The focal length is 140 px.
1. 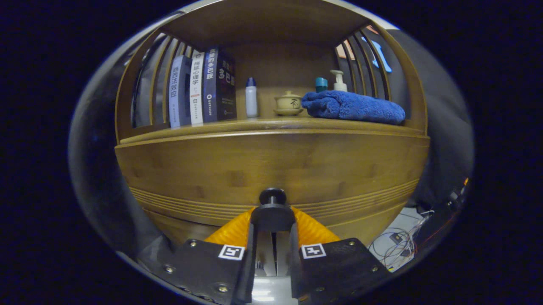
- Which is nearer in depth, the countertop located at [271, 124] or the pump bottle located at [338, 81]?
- The countertop
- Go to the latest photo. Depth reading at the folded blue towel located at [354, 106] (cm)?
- 15.9 cm
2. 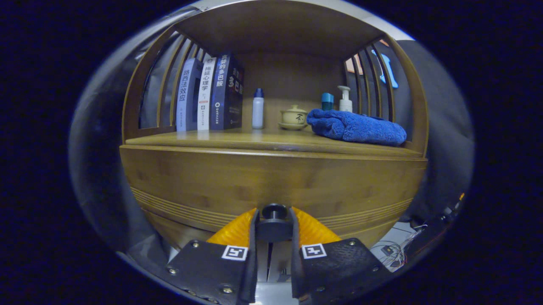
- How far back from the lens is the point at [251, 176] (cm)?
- 13.3 cm
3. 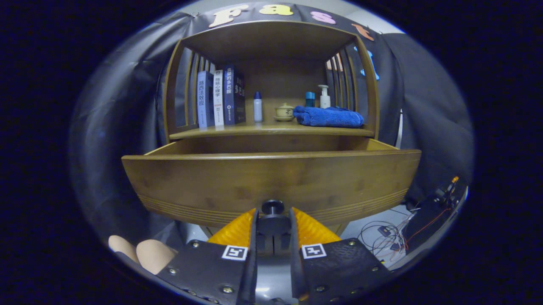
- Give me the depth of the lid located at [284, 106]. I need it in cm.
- 50.0 cm
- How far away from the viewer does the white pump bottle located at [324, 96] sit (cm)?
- 49.9 cm
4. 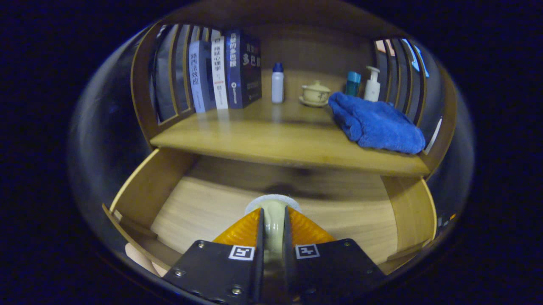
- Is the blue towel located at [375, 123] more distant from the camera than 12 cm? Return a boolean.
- True
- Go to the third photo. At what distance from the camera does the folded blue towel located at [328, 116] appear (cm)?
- 31.3 cm
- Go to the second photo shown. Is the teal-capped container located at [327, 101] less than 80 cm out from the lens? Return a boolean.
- True
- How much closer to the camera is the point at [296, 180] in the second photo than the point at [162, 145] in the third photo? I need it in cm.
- 41.4 cm
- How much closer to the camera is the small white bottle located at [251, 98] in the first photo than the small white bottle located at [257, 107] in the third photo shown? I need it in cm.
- 15.4 cm
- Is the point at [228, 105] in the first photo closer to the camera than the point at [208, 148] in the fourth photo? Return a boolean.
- False
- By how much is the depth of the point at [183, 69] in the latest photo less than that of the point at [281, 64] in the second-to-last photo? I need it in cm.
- 30.1 cm
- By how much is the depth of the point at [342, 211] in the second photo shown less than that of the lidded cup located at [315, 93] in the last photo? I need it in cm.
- 16.1 cm
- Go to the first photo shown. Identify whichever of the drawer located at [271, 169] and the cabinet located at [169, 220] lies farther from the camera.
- The cabinet
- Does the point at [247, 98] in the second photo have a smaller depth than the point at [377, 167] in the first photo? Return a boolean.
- False
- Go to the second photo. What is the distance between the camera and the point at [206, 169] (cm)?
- 13.2 cm
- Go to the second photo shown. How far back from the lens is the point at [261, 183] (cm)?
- 13.5 cm
